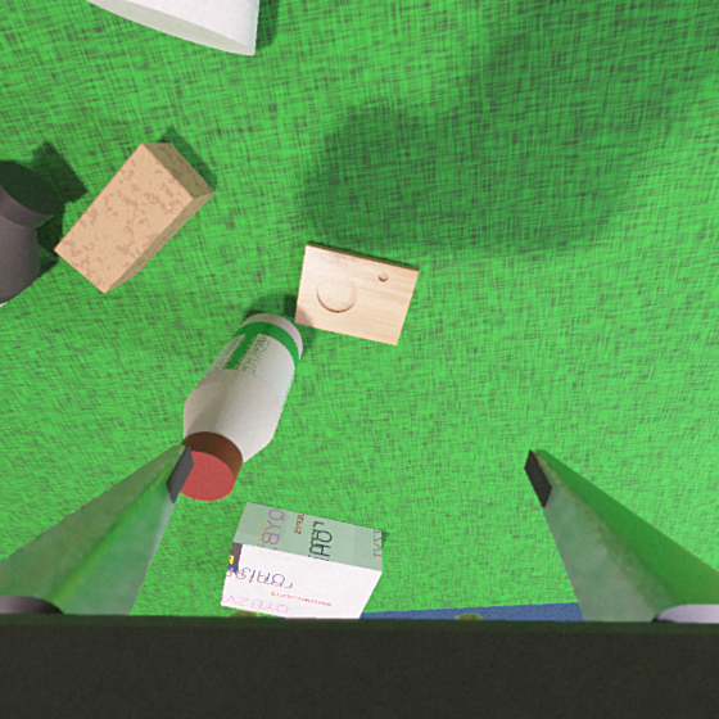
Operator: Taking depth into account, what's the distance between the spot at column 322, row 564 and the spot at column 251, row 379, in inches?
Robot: about 8.6 in
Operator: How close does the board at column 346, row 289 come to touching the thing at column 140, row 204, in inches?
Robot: about 2.4 in
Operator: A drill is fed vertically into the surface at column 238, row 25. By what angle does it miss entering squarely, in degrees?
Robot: about 68 deg
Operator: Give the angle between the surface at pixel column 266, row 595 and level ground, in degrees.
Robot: about 0 deg
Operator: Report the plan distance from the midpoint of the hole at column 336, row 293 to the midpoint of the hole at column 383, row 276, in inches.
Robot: about 1.3 in
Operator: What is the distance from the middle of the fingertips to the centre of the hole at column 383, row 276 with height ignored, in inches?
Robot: about 0.5 in
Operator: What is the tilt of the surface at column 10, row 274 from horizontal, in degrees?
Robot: about 75 deg
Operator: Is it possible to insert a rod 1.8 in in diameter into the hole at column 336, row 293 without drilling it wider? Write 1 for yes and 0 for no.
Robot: 0
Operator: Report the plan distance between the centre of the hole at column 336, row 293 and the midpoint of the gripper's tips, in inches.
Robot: about 0.8 in
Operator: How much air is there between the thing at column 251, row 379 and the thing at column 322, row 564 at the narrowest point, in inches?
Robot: about 5.8 in
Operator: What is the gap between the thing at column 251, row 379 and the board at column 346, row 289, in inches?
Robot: about 0.2 in
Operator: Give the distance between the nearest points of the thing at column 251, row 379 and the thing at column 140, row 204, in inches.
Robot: about 2.7 in
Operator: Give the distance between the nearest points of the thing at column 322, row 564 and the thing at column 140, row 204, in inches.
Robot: about 8.7 in
